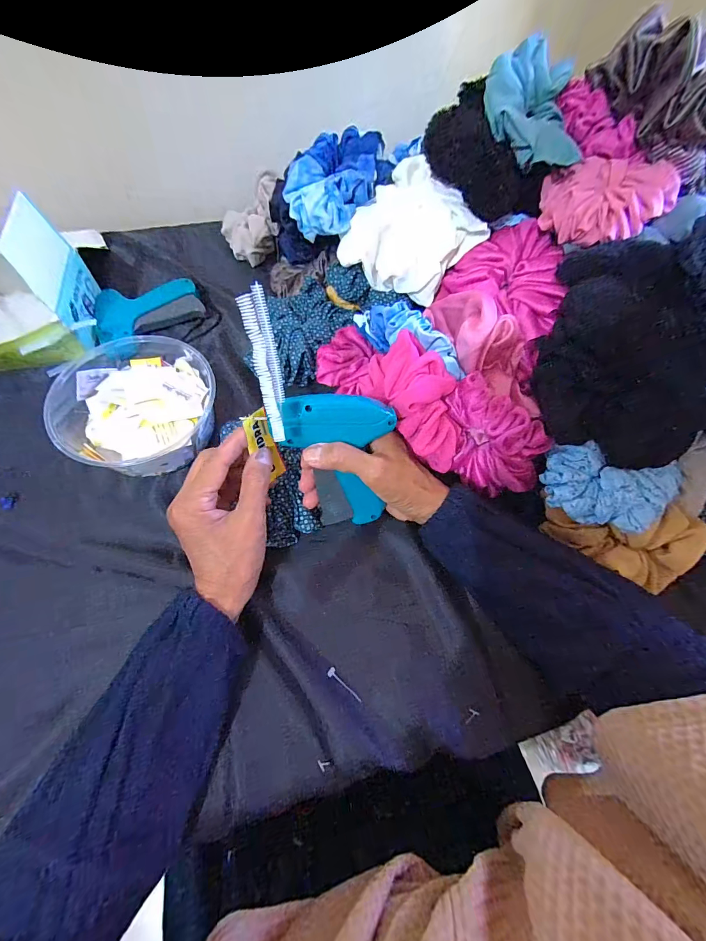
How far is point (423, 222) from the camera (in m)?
0.345
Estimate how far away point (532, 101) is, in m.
0.296
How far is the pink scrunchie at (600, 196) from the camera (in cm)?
31.9
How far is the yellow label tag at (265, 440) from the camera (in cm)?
31.0
